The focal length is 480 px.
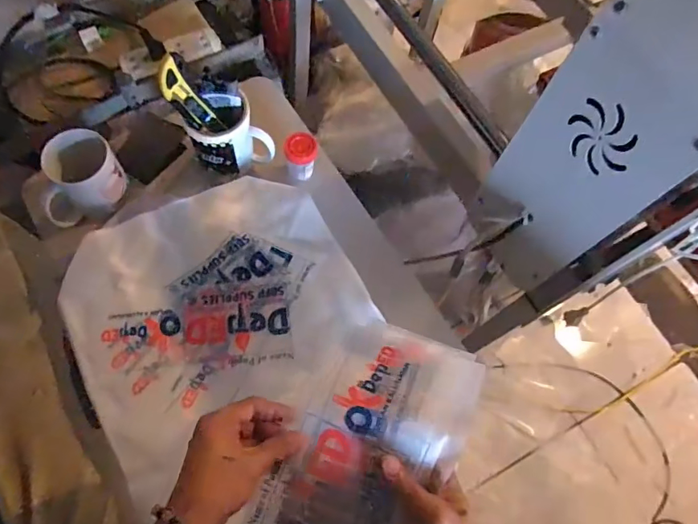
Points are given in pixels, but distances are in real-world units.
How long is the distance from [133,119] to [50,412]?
0.430 meters

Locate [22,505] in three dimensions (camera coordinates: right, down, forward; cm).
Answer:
(-35.5, 26.5, 49.1)

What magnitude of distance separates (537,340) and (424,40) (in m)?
0.944

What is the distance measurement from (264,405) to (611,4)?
46.8cm

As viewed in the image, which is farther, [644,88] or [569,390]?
[569,390]

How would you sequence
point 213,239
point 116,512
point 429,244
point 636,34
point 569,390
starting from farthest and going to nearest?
1. point 569,390
2. point 429,244
3. point 213,239
4. point 116,512
5. point 636,34

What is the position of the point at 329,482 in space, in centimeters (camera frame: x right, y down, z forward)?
(-1.8, 20.3, 43.5)

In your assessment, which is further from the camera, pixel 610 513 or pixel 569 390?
pixel 569 390

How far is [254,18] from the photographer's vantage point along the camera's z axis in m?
1.172

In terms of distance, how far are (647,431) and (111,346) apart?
136.2 centimetres

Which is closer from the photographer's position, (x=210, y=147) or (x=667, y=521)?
(x=210, y=147)

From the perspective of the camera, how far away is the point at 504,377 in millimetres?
1305

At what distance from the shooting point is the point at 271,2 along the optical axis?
3.588 ft

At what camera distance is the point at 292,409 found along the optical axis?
448 millimetres

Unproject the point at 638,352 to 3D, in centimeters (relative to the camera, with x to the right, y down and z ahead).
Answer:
(79.7, 25.2, 137.5)

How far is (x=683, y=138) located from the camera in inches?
16.40

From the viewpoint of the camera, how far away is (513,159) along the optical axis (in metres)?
0.612

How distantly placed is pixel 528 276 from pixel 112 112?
63.4cm

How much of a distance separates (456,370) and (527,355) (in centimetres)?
102.0

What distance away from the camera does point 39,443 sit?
520 millimetres

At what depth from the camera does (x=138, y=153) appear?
0.733 m

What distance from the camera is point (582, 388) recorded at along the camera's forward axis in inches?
53.22

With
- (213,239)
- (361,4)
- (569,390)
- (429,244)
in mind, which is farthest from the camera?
(569,390)
